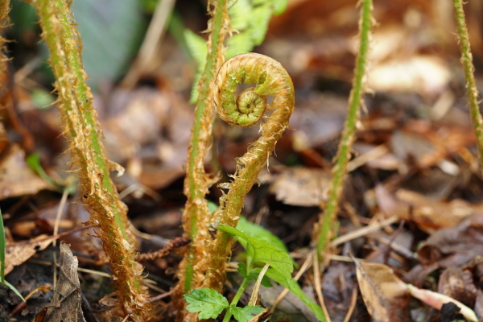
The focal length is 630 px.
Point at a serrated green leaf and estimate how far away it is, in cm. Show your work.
Location: (262, 252)
Edges: (218, 226), (292, 270)
Apparent span = sqrt((292 - 218)^2 + (270 - 226)^2) = 86 px
True span: about 3.6 cm
Depth = focal length * true span / apparent span = 630 * 3.6 / 86 = 26.4 cm
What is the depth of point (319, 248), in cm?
32.4
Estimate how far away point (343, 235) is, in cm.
36.4
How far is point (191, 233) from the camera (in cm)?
28.0
